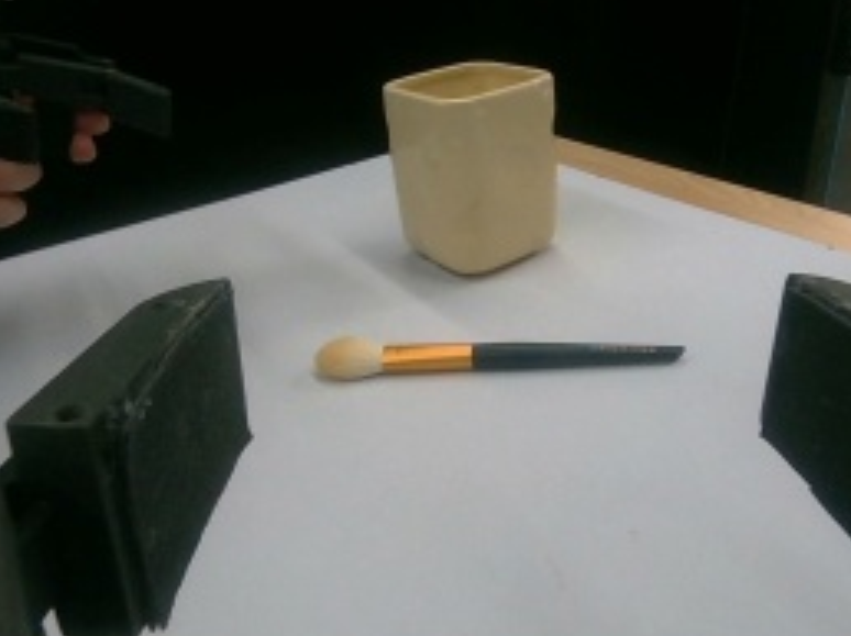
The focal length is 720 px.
From this photo, how wide is the cup at (466,110)? Measure in mm. Leave out the unit. Answer: 99
Tell me how far into the scene the cup at (466,110) sits, measured from the camera. Measure in mm. Leave out the unit. Answer: 388
What's the straight distance from the makeup brush at (351,357) over to the cup at (466,110)? Measure in mm. Leave out the unit. Answer: 148
